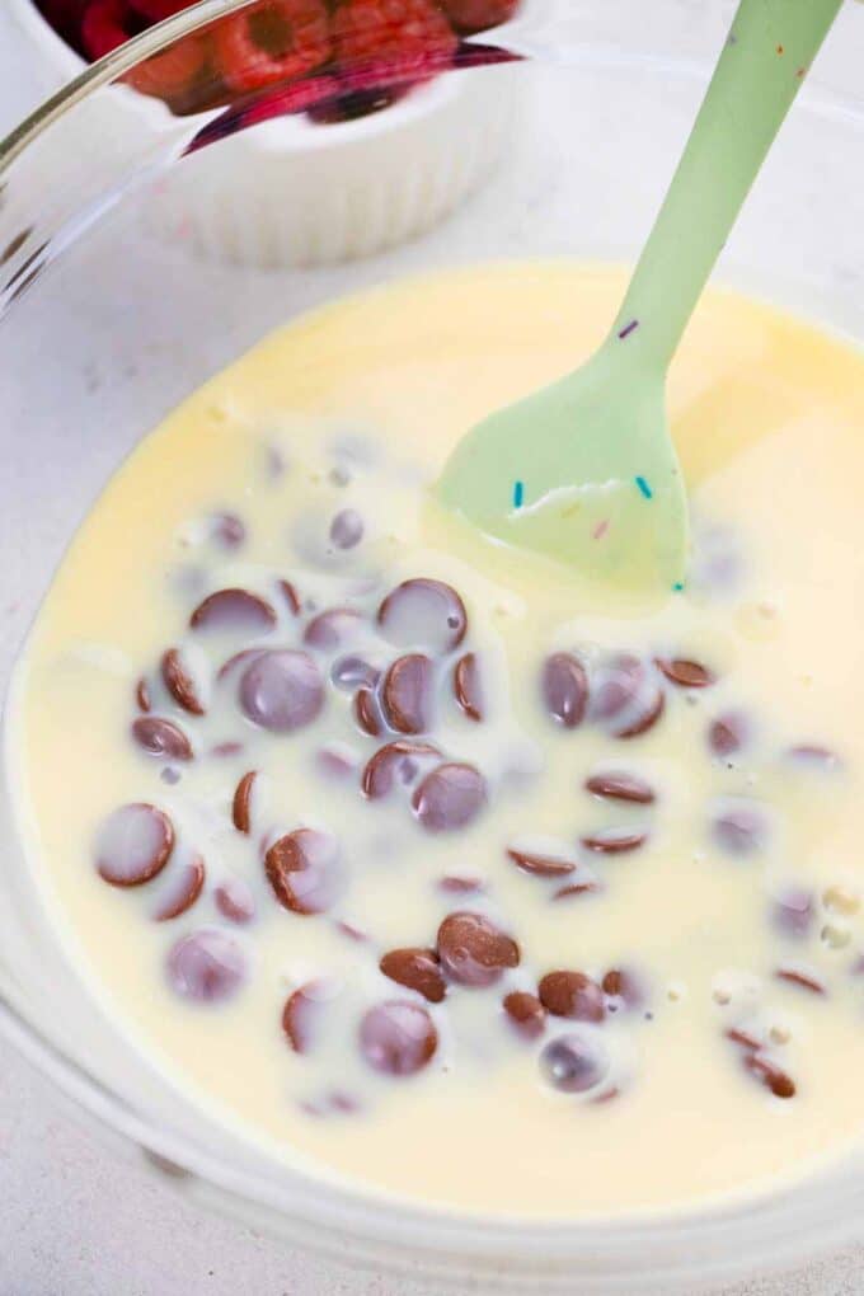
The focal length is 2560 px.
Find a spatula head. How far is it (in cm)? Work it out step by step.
Location: (580, 478)
Edge pixels: (463, 440), (685, 515)
Size in the image = √((685 - 463)² + (515 - 440)²) = 234 px
Real size ≈ 3.3 cm
Depth = focal length · real size / size in the image = 2560 · 3.3 / 234 = 36.1 cm
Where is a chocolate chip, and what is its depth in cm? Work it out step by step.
Location: (134, 845)
Edge pixels: (109, 882), (156, 811)
Size in the image = √((156 - 109)² + (882 - 811)²) = 85 px
Real size ≈ 1.1 cm
Depth = focal length · real size / size in the image = 2560 · 1.1 / 85 = 33.1 cm
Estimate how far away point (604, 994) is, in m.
0.325
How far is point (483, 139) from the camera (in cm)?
40.1
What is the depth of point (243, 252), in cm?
40.1
